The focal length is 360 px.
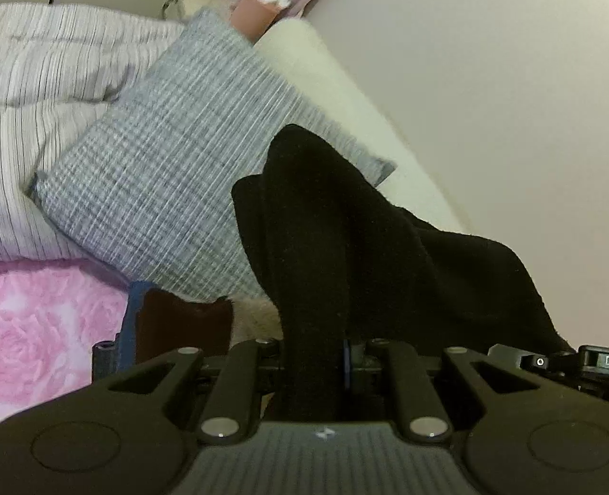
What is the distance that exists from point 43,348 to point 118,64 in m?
0.490

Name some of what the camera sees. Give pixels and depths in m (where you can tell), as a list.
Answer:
- grey checked pillow (182, 165): 0.402 m
- pink rose-print blanket (25, 342): 0.324 m
- striped duvet (25, 127)
- black knit garment (383, 241)
- cream headboard (335, 74): 0.719 m

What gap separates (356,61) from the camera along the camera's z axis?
860 millimetres

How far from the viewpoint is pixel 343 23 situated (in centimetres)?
90.0

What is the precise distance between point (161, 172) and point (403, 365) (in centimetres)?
38.0

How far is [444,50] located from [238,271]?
0.646m

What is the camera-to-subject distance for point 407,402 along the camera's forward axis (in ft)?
0.225

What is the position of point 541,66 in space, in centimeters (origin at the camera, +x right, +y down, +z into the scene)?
(44.3, -34.6, 50.1)

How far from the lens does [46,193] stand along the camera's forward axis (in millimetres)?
348

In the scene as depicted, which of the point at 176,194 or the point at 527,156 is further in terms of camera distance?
the point at 527,156

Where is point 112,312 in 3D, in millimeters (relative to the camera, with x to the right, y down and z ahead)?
(-255, 86, 421)

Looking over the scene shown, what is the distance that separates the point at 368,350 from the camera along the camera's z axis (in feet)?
0.362

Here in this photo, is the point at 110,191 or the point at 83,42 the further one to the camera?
the point at 83,42

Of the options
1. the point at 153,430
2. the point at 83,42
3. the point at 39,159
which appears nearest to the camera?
the point at 153,430

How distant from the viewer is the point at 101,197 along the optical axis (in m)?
0.366

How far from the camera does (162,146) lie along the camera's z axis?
1.285 ft

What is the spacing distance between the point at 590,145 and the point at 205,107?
61.1cm

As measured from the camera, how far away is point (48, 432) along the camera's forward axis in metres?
0.050
